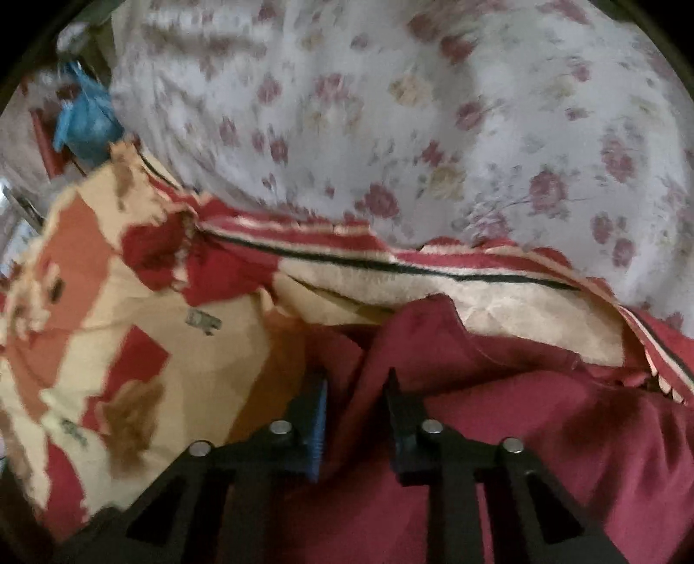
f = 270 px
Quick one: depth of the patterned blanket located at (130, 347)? It's about 20.2 centimetres away.
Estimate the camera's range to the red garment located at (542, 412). Estimated at 10.3 centimetres.
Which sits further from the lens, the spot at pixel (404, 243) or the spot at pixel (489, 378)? The spot at pixel (404, 243) is deeper.
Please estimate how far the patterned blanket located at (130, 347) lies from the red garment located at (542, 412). The distance is about 33.5 centimetres.
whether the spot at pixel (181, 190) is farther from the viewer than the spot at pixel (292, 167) Yes
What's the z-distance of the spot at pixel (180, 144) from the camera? 22.1 centimetres, roughly.
